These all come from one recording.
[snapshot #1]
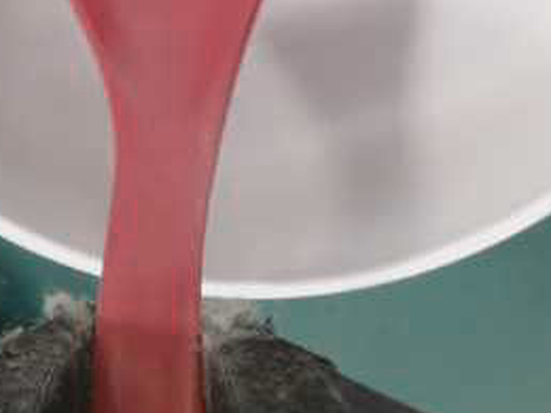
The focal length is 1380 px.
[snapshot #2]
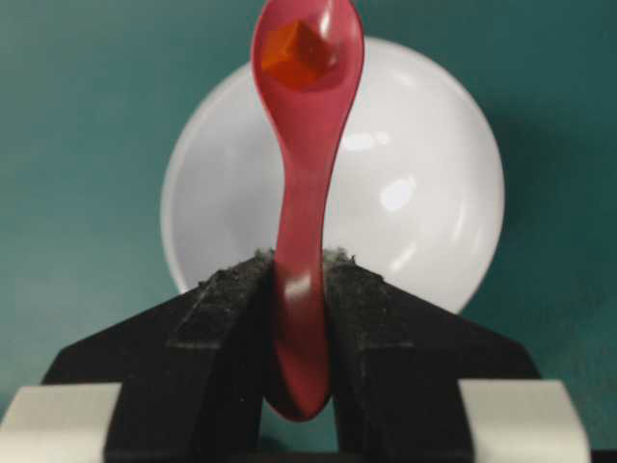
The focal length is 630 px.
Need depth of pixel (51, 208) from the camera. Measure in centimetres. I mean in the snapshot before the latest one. The z-distance from the camera to pixel (51, 208) is 21.1 cm.
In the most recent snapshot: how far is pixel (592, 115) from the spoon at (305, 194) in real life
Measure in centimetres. The 3D distance between the spoon at (305, 194) and pixel (592, 115) comes to 22.8 cm.
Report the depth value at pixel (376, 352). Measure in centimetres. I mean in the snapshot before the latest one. The distance from the camera to pixel (376, 352) comes out to 27.1 cm.
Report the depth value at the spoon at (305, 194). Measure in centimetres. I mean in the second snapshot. The spoon at (305, 194) is at a depth of 16.0 cm.
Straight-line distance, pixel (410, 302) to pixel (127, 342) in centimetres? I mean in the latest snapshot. From pixel (410, 302) to pixel (127, 342) it is 4.7 cm.
